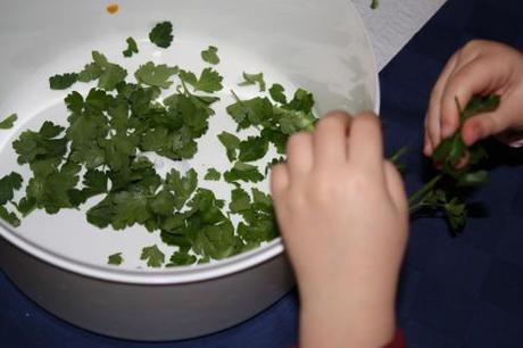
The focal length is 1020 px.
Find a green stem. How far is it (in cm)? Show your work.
Position in the image: (424, 189)
Edge pixels: (408, 203), (441, 174)
Size in the image = sqrt((441 - 408)^2 + (203 - 174)^2) = 44 px
Physical size ≈ 2.5 cm
Distance from the camera = focal length * physical size / size in the image = 1020 * 2.5 / 44 = 58.0 cm
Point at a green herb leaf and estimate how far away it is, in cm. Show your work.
Position in the image: (40, 143)
Edge pixels: (15, 150), (66, 139)
Size in the image = sqrt((66 - 15)^2 + (150 - 139)^2) = 52 px
Physical size ≈ 3.6 cm
Distance from the camera = focal length * physical size / size in the image = 1020 * 3.6 / 52 = 70.6 cm
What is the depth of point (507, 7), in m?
0.82
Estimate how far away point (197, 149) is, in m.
0.72
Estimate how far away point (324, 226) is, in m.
0.50
